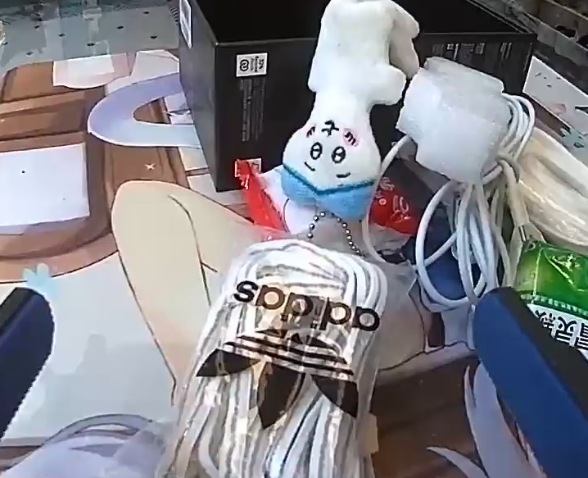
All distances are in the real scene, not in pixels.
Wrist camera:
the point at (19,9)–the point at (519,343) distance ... 0.52 m
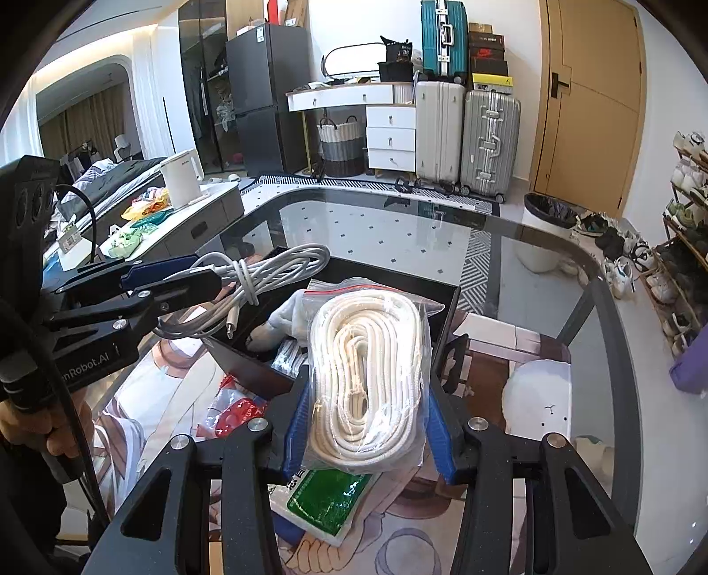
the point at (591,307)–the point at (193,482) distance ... 0.45 m
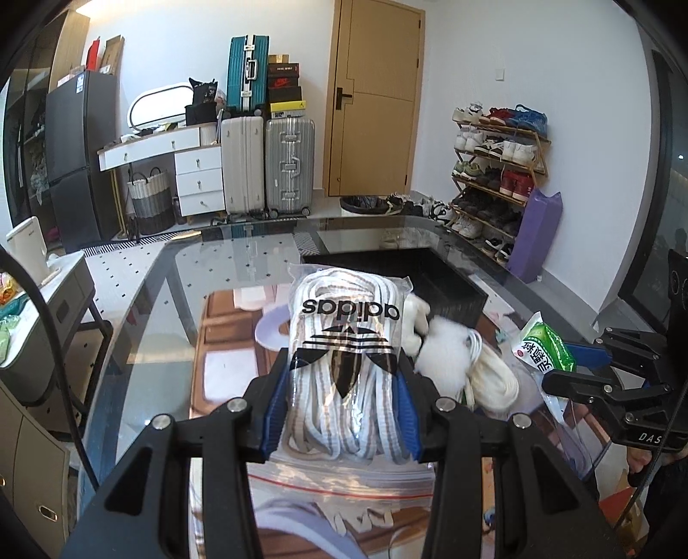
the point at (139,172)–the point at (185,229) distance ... 0.75 m
